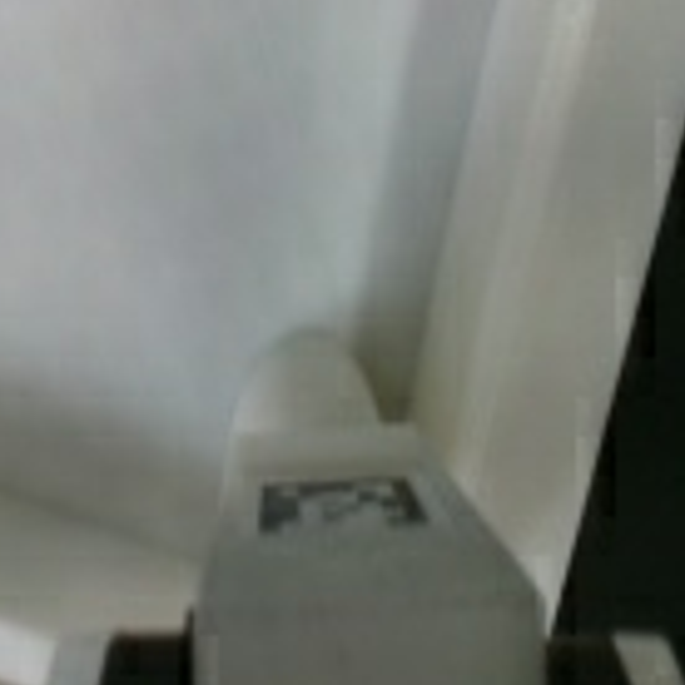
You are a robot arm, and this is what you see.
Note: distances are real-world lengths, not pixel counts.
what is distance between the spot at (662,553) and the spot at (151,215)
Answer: 12.4 centimetres
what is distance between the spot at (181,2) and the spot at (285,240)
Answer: 3.3 centimetres
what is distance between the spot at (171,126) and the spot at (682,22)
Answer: 9.1 centimetres
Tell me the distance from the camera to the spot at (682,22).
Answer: 13.1 centimetres
